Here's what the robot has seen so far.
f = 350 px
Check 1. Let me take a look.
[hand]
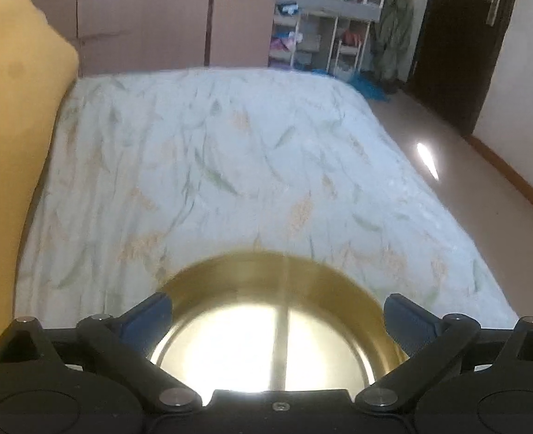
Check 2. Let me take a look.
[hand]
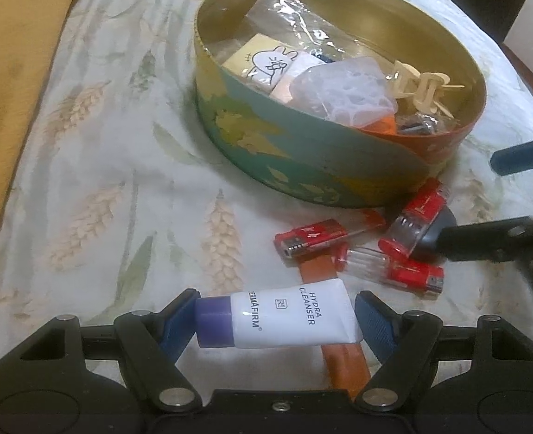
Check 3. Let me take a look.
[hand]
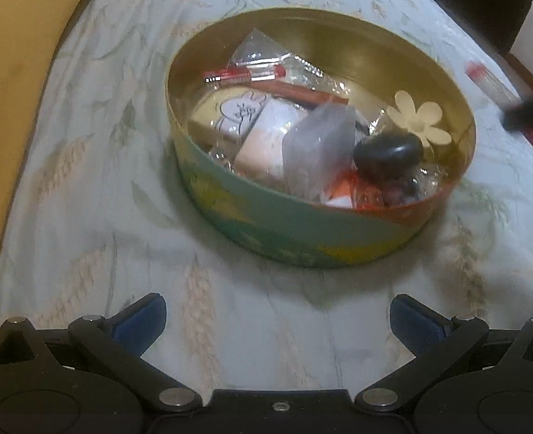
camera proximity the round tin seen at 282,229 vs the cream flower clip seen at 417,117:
round tin
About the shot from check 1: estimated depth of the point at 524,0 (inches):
55
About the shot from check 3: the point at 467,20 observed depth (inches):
83
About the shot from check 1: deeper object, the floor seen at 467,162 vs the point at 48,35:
floor seen at 467,162
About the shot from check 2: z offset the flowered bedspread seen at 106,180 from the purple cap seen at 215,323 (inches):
4
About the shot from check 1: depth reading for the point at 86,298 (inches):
15
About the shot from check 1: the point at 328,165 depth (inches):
25
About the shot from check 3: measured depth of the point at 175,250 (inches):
10
